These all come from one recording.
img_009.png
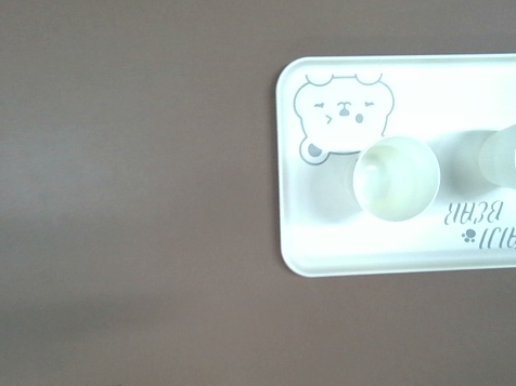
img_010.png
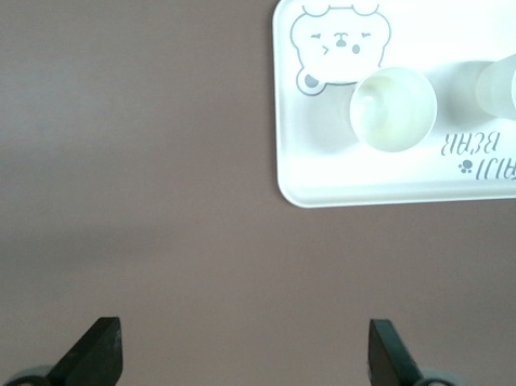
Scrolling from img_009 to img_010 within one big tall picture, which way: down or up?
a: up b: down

b: down

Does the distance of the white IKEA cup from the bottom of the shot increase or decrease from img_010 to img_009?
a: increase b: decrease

b: decrease

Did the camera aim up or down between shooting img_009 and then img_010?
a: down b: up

a: down

